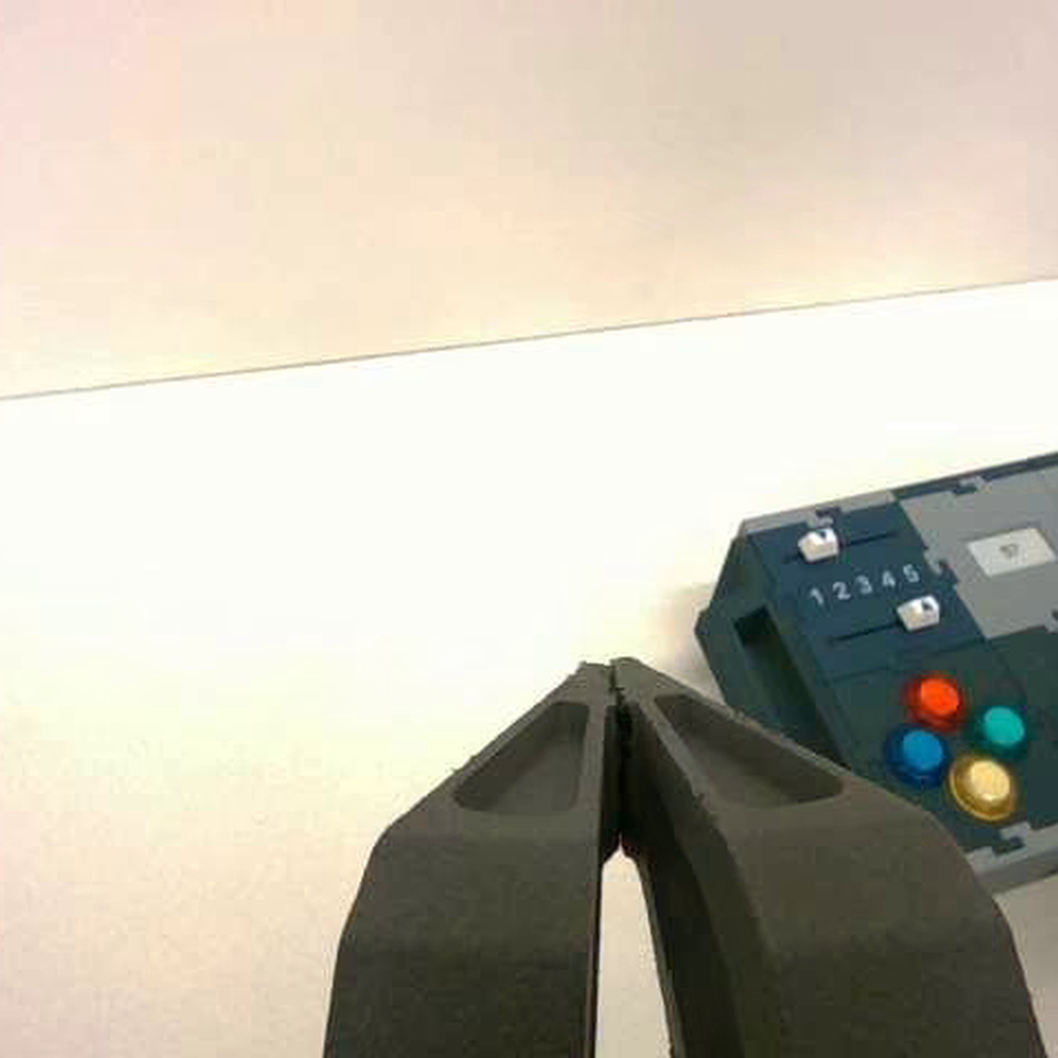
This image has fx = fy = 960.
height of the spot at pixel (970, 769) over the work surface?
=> Roughly 94 millimetres
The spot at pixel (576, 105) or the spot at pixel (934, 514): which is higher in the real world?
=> The spot at pixel (576, 105)
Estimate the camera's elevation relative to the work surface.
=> Roughly 519 millimetres
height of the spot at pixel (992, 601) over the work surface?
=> Roughly 86 millimetres
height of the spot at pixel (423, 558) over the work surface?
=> Roughly 0 millimetres
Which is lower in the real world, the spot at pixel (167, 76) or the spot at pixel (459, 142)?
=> The spot at pixel (459, 142)
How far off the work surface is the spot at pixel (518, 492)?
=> Roughly 0 millimetres
